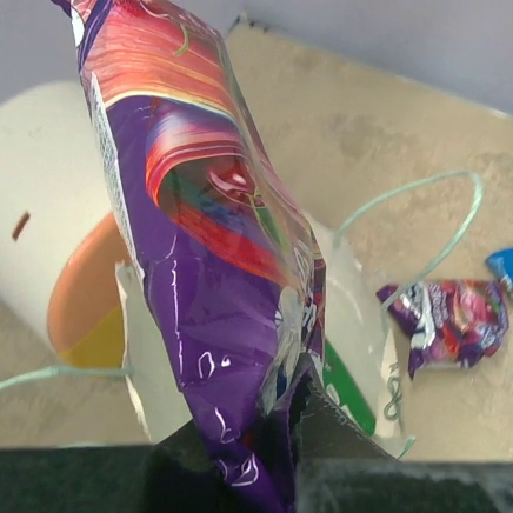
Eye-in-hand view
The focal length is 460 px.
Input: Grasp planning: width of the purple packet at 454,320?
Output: 4.8 inches
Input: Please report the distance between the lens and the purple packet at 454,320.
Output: 20.0 inches
